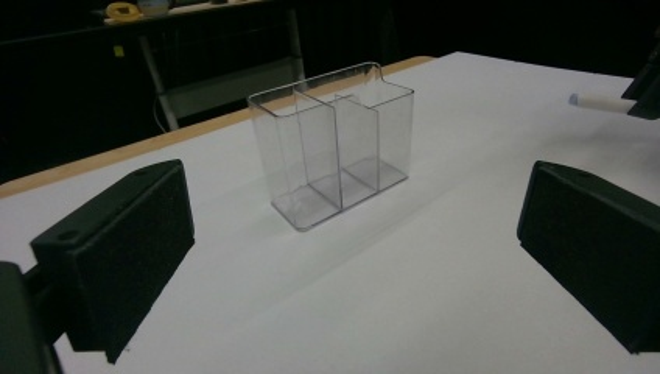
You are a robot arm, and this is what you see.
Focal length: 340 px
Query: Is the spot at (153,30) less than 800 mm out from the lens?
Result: no
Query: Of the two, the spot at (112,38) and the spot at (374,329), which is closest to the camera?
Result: spot at (374,329)
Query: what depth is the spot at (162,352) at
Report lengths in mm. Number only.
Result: 204
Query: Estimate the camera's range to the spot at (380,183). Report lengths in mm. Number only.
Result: 316
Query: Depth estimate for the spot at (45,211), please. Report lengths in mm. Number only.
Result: 351
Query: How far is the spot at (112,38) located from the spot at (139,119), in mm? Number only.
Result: 865
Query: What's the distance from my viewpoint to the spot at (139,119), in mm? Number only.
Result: 1774
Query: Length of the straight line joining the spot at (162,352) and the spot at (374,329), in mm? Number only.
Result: 130
